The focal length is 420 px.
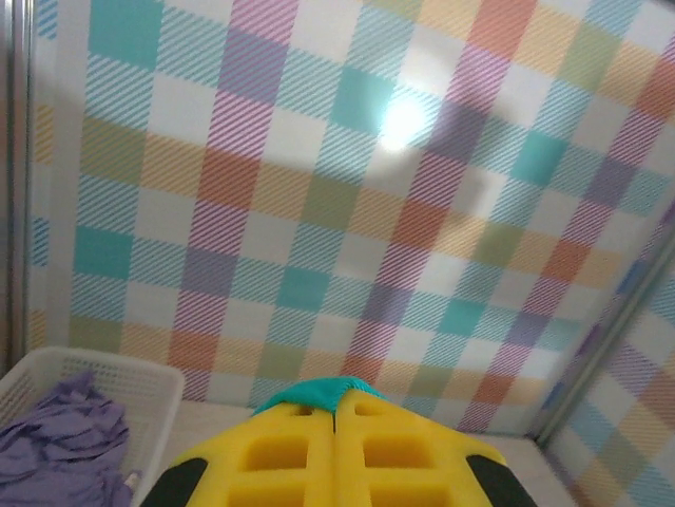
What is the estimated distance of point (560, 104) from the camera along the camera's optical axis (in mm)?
710

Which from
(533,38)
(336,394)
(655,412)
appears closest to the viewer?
(336,394)

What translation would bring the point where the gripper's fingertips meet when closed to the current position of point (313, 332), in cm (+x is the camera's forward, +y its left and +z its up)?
(73.7, 3.6, -11.9)

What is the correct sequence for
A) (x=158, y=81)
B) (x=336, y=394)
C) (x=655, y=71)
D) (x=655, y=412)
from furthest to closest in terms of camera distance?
(x=655, y=412) > (x=655, y=71) > (x=158, y=81) > (x=336, y=394)

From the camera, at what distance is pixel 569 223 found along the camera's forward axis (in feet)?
2.695

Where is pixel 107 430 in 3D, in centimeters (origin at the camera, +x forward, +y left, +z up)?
(68.2, 37.3, -29.2)

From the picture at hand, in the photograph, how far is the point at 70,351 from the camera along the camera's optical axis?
2.389ft

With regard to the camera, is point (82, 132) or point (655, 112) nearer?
point (82, 132)

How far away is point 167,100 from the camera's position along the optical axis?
60.6 cm

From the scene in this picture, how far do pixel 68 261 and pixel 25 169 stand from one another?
0.160 metres

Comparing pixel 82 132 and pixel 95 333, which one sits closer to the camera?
pixel 82 132

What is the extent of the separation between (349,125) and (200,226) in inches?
11.74

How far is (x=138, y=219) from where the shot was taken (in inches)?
26.52

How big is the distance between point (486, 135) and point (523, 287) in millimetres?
347

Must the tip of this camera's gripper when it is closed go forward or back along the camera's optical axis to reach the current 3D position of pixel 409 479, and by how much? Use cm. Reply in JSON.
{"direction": "back", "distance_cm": 3.4}

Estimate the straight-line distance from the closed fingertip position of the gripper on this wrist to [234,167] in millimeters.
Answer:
618

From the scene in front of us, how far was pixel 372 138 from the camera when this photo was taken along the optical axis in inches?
26.86

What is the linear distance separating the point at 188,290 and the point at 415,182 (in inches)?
17.65

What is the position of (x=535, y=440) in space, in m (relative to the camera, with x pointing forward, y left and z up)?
(1.076, -0.535, -0.487)

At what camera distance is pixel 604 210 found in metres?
0.822

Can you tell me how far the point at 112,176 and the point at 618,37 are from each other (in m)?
0.848

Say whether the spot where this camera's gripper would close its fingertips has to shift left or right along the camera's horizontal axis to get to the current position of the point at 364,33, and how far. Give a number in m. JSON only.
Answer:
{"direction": "right", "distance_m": 0.048}

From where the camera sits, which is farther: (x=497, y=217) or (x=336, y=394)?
(x=497, y=217)

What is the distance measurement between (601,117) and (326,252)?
0.550 m

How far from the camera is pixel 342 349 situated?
33.82 inches

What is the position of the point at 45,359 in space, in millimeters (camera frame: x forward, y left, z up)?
(710, 495, -181)

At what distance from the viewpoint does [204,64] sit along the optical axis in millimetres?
594
